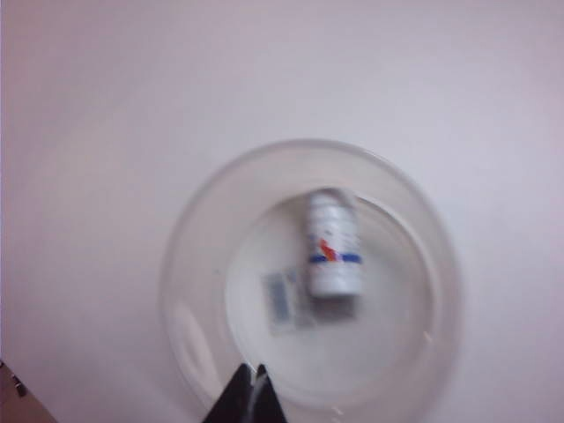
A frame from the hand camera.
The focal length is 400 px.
**how far between the box located at x=281, y=300 and the spot at x=305, y=254**
Around 3.5 centimeters, point to point.

**Roughly how much farther back than the box located at x=281, y=300 is the spot at x=20, y=72?**
Roughly 13.1 centimeters.

**How much distance separates the camera from the spot at x=309, y=77?**
The camera is 31.1 centimeters from the spot at x=309, y=77.

**how far apart the spot at x=20, y=72 and the spot at x=309, y=77**
I get 30.2 centimeters.

**Quick one: depth of the spot at x=386, y=371?**
Looks like 24.4 centimeters.

**i need the depth for the spot at x=22, y=167**
36.8 centimeters.

**Estimate how far from the lens the spot at x=352, y=406 is.**
That's 24.4 centimeters.

